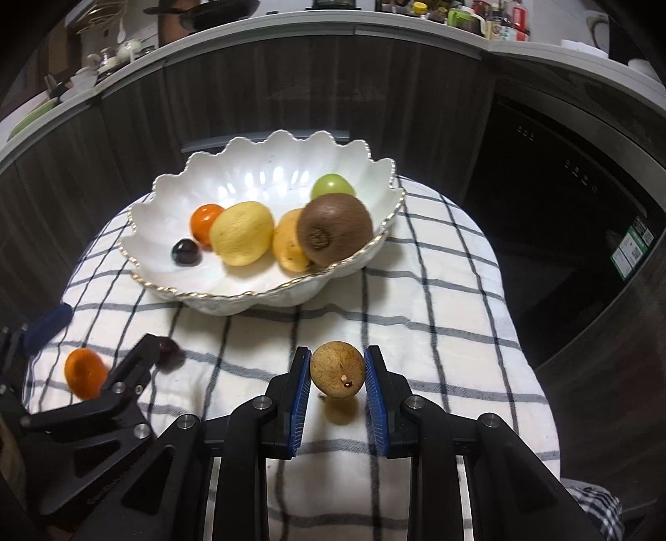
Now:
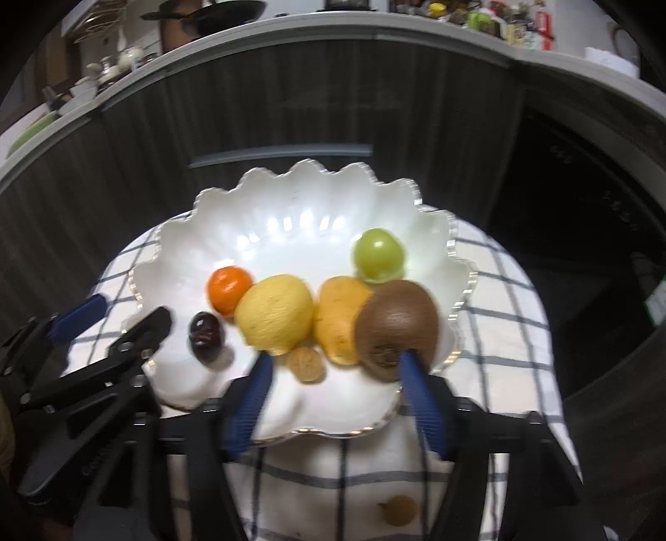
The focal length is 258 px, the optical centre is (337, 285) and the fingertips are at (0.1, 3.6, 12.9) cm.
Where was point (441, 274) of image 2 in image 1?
[381, 203]
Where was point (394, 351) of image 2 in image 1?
[323, 231]
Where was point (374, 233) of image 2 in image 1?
[329, 176]
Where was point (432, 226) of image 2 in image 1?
[378, 171]
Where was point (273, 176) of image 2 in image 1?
[253, 143]
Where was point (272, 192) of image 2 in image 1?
[251, 155]
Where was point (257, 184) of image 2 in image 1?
[239, 149]
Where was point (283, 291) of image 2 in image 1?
[248, 208]
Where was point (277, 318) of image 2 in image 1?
[241, 226]
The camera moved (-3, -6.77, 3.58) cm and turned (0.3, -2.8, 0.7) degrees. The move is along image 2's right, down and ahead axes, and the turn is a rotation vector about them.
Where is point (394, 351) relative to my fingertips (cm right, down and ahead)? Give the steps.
In image 1: (323, 231)
Lens distortion: small
With the camera's turn undone = (323, 231) rotated by (-0.3, 2.8, -0.7) degrees = (335, 233)
Disparity in y = 233 - 351 = -118 px
Pixels from centre = 233 - 285 = -52 px
Depth = (focal length × move down - pixels from centre × move ahead) / disparity = (258 × (-6.77) - (-52) × 3.58) / (-118) = (-1746.66 - (-186.16)) / (-118) = -1560.5 / (-118) = 13.2 cm
Right of the camera ≈ 3.1 cm
Down from the camera ≈ 3.5 cm
Offset = (right, down, depth) - fingertips = (3.1, 3.5, 13.2) - (0.1, 3.6, 12.9) = (3.0, -0.1, 0.3) cm
Between the fingers? maybe
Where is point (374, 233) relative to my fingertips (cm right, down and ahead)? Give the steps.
In image 1: (329, 176)
Lens distortion: too large to triangulate
Depth ≈ 21.4 cm
Right of the camera ≈ 3.2 cm
Down from the camera ≈ -4.5 cm
Offset = (right, down, depth) - fingertips = (3.2, -4.5, 21.4) - (0.1, 3.6, 12.9) = (3.1, -8.1, 8.5) cm
Between the fingers? no
